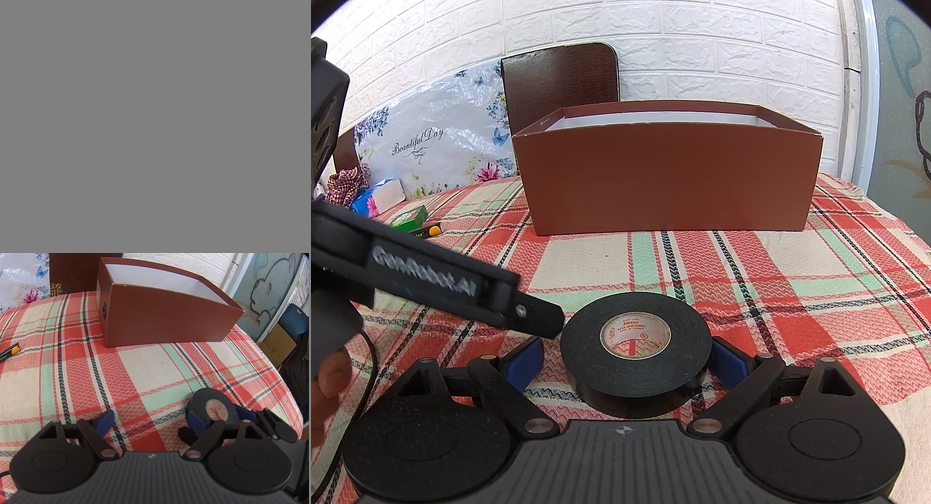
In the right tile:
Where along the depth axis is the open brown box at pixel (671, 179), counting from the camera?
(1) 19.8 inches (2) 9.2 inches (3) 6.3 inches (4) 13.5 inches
2
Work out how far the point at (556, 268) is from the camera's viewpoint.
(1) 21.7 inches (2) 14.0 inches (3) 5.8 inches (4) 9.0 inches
4
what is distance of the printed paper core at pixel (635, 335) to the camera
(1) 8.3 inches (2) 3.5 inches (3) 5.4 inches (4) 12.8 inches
3
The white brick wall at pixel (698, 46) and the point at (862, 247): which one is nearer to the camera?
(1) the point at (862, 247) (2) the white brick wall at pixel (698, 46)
1
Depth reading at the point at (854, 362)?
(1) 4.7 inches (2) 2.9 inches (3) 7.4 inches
1
